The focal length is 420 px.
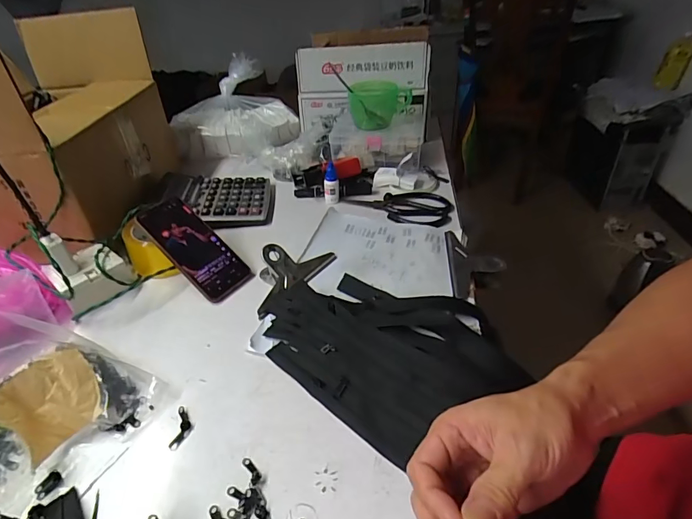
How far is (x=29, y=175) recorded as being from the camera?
522 millimetres

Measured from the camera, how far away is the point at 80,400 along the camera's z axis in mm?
379

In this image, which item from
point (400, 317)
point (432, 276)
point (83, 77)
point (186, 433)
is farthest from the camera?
point (83, 77)

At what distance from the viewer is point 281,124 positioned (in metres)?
0.93

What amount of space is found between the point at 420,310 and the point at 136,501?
33.3 centimetres

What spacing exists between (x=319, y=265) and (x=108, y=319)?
0.938 ft

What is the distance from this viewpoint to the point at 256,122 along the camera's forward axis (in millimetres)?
871

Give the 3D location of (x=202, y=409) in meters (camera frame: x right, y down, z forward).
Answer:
(-0.145, 0.150, 0.411)

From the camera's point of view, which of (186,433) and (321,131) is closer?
(186,433)

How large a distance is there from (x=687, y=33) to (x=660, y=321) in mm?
2119

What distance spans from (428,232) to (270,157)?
0.38 metres

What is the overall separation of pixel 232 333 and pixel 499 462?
1.077ft

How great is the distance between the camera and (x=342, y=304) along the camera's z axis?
512mm

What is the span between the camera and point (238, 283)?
560 millimetres

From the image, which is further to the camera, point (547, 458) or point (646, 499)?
point (646, 499)

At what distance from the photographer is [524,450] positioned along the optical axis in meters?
0.26

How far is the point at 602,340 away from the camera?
13.64 inches

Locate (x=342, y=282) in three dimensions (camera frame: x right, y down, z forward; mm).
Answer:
(-5, 29, 546)

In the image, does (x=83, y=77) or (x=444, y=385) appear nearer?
(x=444, y=385)

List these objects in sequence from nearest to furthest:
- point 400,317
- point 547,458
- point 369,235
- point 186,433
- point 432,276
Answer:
point 547,458, point 186,433, point 400,317, point 432,276, point 369,235

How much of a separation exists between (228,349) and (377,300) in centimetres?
18.6

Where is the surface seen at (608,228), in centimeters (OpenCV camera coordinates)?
(120.0, -14.3, 204.8)

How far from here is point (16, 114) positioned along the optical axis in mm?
470
